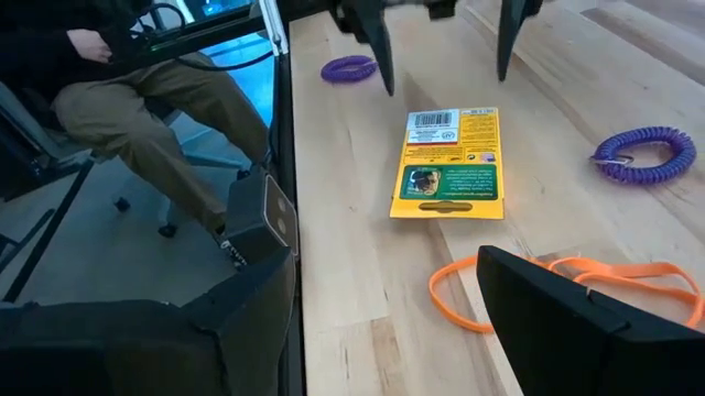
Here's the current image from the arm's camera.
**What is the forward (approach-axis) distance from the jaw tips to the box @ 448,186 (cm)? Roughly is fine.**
13 cm.

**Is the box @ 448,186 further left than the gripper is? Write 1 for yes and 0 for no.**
0

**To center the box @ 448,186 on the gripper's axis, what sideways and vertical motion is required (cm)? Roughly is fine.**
Right: 5 cm, then down: 2 cm.

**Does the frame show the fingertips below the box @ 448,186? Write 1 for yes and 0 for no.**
1.

